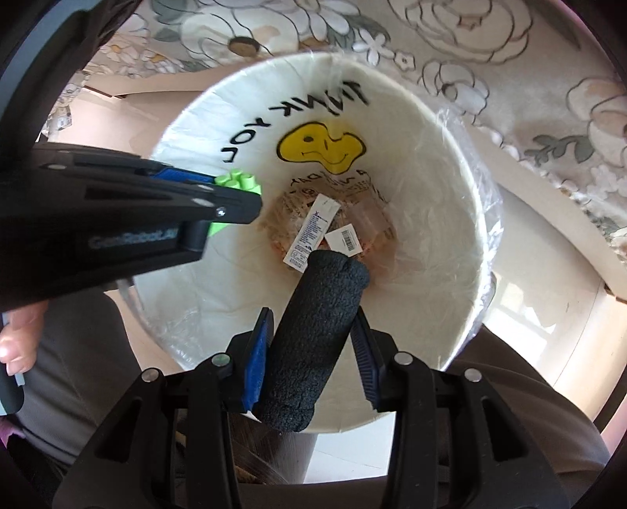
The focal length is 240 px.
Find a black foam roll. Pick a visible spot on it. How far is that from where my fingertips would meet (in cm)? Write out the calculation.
Where the fingertips would meet: pixel (313, 322), depth ~ 12.9 cm
Black foam roll: pixel (312, 331), depth ~ 9.3 cm
Ahead = object depth - fingertip depth = 9.3 - 12.9 = -3.6 cm
Right of the fingertips ~ -0.1 cm
Down from the fingertips ~ -0.6 cm
Straight-line distance = sqrt(ahead**2 + right**2 + down**2) = sqrt((-3.6)**2 + (-0.1)**2 + (-0.6)**2) = 3.7 cm
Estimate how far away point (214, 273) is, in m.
0.25
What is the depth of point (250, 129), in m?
0.19
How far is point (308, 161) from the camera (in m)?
0.28
